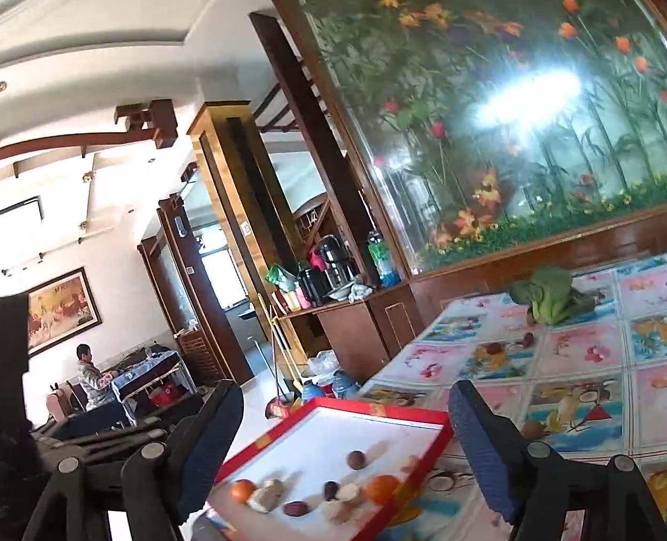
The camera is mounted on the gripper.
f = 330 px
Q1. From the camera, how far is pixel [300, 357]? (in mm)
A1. 2330 mm

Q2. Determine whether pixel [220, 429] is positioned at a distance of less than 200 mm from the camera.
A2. yes

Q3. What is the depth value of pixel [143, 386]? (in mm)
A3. 3029 mm

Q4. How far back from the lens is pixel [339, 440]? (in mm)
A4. 411 mm

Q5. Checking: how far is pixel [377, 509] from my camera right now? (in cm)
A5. 25.7 cm

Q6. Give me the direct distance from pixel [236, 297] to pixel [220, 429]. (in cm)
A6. 559.2 cm

